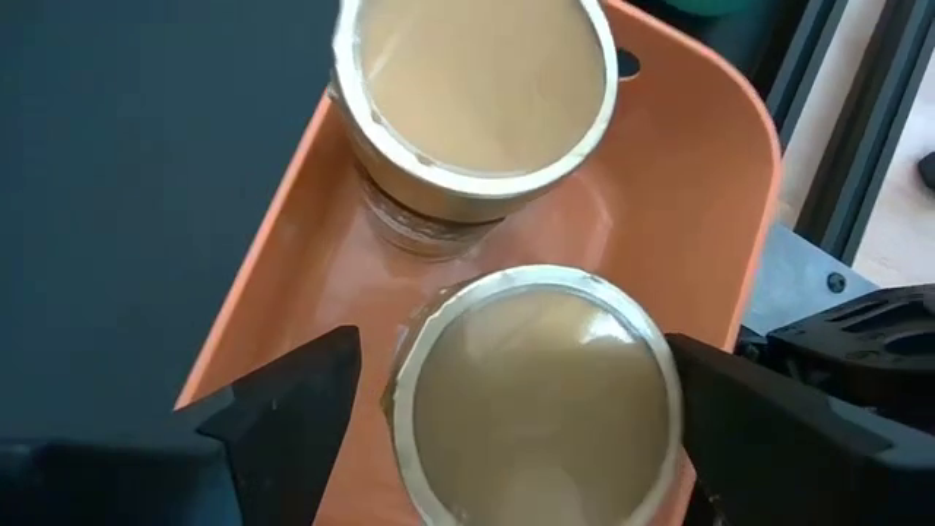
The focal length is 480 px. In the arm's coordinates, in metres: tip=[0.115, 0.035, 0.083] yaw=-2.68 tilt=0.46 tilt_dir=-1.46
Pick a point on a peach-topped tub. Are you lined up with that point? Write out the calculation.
Peach-topped tub: pixel (533, 395)
Where the gripper would land: (516, 345)
Error right in the image ≈ -0.002 m
Error up in the image ≈ -0.008 m
Image right, in the arm's axes = (cos(yaw), sin(yaw)) = (cos(-2.68), sin(-2.68)) = (-0.895, -0.445)
Image up, in the arm's axes = (-sin(yaw), cos(yaw)) = (0.445, -0.895)
Move = error right × image right + error up × image up = -0.002 × (-0.895, -0.445) + (-0.008) × (0.445, -0.895) = (-0.002, 0.008) m
New position = tip + move = (0.115, 0.035) + (-0.002, 0.008) = (0.113, 0.043) m
Distance to move = √((-0.002)² + 0.008²) = 0.008 m
Lined up (within 0.02 m)? 0.008 < 0.02, so yes
